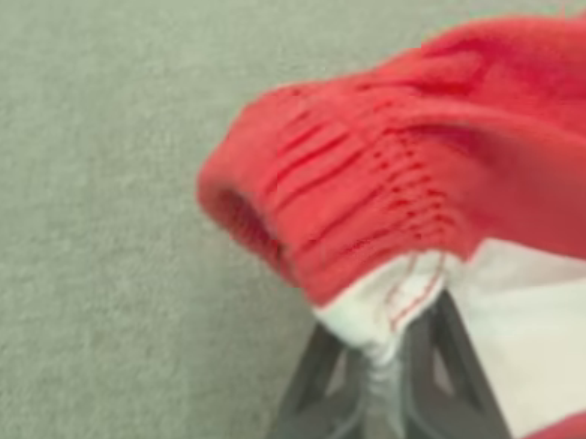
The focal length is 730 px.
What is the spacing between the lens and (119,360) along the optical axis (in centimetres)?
18.0

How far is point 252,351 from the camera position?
181 mm

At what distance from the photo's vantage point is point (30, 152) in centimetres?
23.7

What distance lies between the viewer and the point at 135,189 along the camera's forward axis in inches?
8.82

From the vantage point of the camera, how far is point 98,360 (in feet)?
0.590

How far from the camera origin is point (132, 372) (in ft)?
0.582

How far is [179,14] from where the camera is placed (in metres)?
0.314

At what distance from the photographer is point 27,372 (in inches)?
6.99
